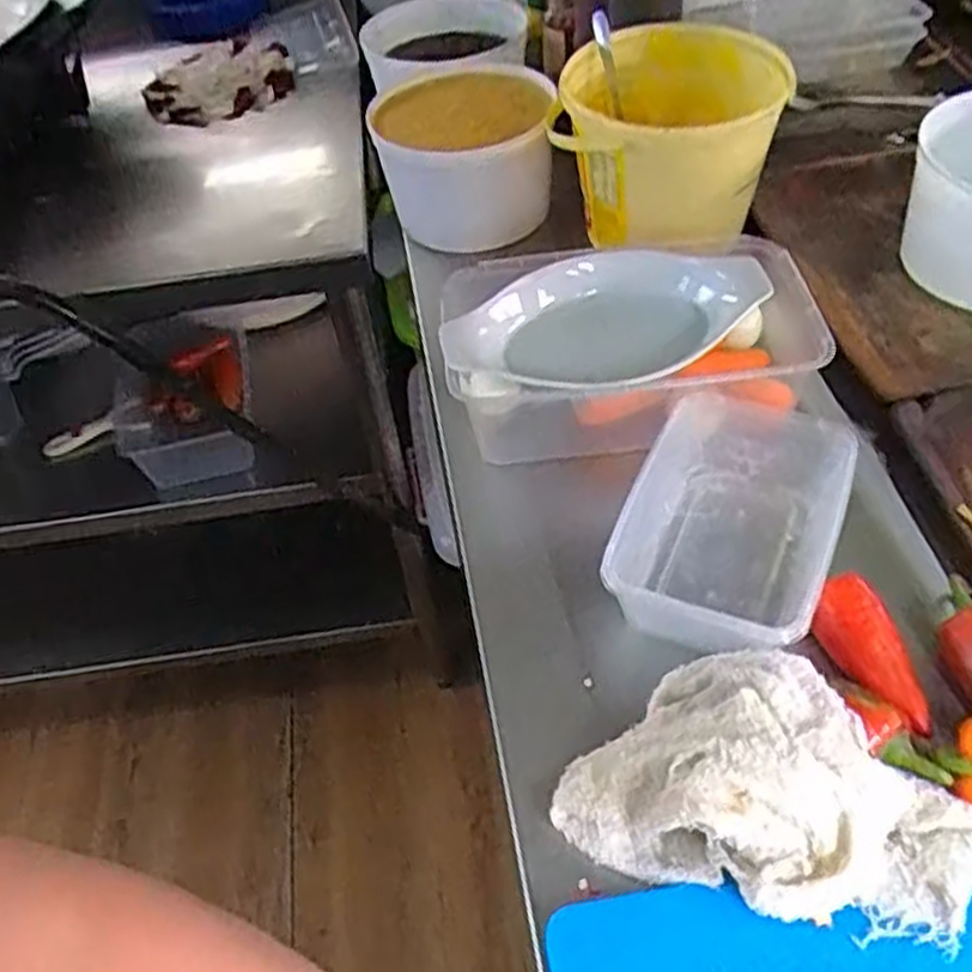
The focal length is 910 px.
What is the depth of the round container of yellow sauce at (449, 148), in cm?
88.5
